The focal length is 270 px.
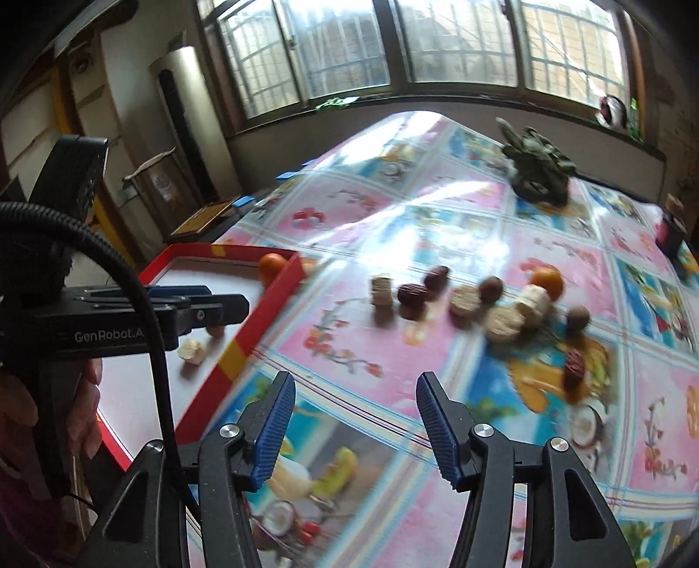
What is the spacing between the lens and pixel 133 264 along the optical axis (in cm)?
151.6

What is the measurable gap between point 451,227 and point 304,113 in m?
1.477

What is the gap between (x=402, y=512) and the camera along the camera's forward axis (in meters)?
0.119

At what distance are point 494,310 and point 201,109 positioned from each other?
2079mm

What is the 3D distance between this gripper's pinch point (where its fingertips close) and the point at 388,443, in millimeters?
55

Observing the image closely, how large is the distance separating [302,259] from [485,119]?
1.175 metres

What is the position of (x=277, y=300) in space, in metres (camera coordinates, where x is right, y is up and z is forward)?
(-0.070, 0.009, 0.246)

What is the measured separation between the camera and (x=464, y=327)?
0.199 metres

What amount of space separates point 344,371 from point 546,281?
178 mm

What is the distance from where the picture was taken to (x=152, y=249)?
155.3 centimetres

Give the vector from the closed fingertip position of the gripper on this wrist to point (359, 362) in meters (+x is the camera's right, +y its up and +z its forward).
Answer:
(0.004, -0.002, 0.069)

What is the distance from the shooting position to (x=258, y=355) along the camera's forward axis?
22.1 centimetres

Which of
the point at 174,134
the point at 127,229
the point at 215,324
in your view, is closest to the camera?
the point at 215,324

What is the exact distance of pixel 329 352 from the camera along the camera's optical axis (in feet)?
0.689

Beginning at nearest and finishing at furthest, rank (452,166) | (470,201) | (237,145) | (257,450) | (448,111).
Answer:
(257,450) → (470,201) → (452,166) → (448,111) → (237,145)

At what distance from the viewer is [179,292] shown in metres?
0.175

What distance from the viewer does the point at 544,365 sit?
0.159 metres

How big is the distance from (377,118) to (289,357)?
1.377 m

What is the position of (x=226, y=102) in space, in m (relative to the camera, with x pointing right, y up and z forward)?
(-0.932, 1.548, 1.390)

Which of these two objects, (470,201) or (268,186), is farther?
(268,186)

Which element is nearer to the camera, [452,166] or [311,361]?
[311,361]

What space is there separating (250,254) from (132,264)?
197.2 cm

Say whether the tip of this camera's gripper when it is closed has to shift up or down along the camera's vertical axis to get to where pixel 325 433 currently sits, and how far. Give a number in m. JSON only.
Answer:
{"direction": "down", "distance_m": 0.044}

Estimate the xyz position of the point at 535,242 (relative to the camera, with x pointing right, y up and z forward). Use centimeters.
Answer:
(21.1, 7.8, 25.1)

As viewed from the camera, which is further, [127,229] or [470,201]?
[127,229]

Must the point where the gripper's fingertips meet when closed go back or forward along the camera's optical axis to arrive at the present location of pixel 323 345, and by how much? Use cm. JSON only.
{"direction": "forward", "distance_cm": 8.6}

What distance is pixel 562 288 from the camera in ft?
0.565
